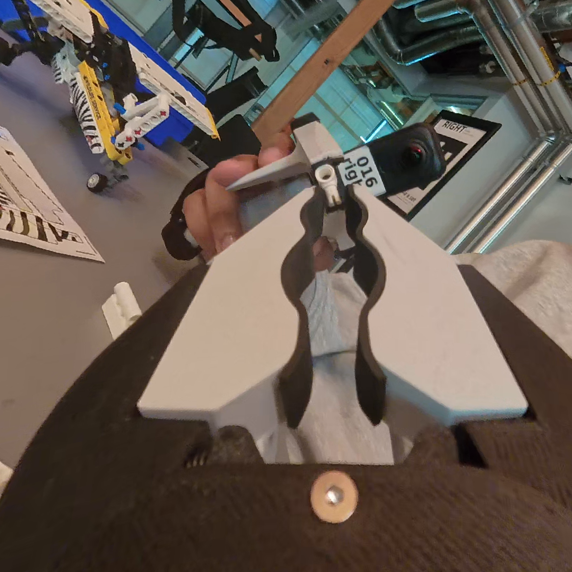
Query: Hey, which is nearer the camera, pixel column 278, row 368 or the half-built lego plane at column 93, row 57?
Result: pixel column 278, row 368
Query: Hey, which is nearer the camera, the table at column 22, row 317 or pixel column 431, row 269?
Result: pixel column 431, row 269
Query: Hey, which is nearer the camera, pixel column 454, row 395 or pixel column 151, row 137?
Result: pixel column 454, row 395
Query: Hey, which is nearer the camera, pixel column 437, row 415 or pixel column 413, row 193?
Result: pixel column 437, row 415
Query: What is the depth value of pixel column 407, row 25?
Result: 349.0 centimetres
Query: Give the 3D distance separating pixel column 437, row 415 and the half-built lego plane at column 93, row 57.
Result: 38.7 centimetres
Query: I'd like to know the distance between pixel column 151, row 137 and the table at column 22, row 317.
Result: 47.8 centimetres
